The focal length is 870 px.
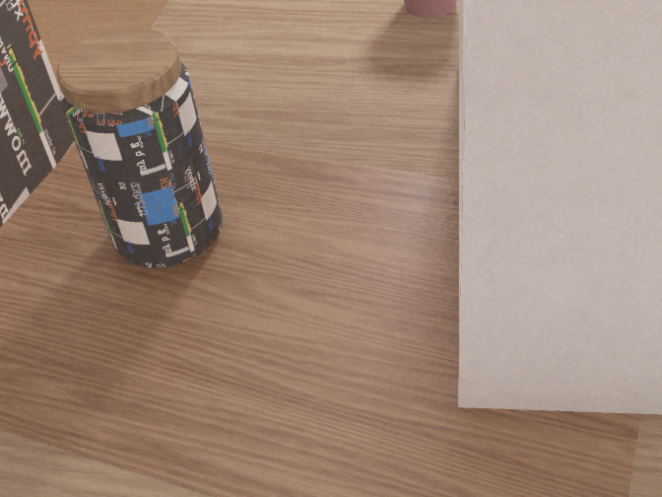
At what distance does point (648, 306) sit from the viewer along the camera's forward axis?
409 mm

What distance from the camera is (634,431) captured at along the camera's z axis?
46.1 cm

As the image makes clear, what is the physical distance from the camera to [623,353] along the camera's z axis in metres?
0.435

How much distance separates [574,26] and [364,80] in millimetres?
415

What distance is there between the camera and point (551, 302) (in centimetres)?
41.4

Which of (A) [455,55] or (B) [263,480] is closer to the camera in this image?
(B) [263,480]

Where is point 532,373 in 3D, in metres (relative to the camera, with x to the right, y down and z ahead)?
(0.105, 0.065, 0.454)

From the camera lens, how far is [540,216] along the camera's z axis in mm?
377

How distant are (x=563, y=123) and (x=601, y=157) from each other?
2.3 cm

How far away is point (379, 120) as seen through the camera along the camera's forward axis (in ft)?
2.221

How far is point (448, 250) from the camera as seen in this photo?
0.568 metres

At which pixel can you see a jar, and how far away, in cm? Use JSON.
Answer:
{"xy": [141, 145], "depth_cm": 50.5}

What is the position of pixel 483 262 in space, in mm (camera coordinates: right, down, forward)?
(70, 7, 400)

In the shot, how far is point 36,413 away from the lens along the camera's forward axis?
19.83 inches

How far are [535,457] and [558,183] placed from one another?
16.4cm

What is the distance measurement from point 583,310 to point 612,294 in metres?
0.016

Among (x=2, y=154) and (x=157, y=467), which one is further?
(x=2, y=154)

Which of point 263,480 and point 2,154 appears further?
point 2,154
